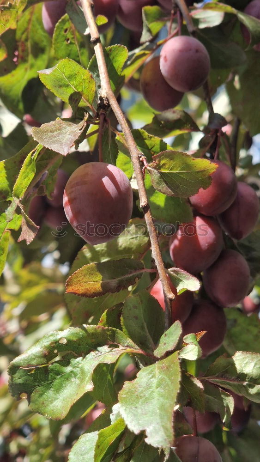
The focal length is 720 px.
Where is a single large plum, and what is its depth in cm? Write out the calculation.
Position in the image: (98, 202)
Edge pixels: (97, 162), (98, 243)
Size in the image = √((98 − 97)² + (243 − 162)²) = 81 px
True size ≈ 4.3 cm
Depth = focal length × true size / size in the image = 720 × 4.3 / 81 = 38.2 cm
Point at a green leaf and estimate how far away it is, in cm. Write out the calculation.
Position in the image: (64, 366)
Edge pixels: (14, 396), (121, 332)
Size in the image = √((121 − 14)² + (396 − 332)²) = 125 px
True size ≈ 6.2 cm
Depth = focal length × true size / size in the image = 720 × 6.2 / 125 = 35.7 cm
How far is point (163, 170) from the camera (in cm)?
38.0
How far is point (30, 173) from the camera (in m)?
0.397
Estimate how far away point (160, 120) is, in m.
0.485
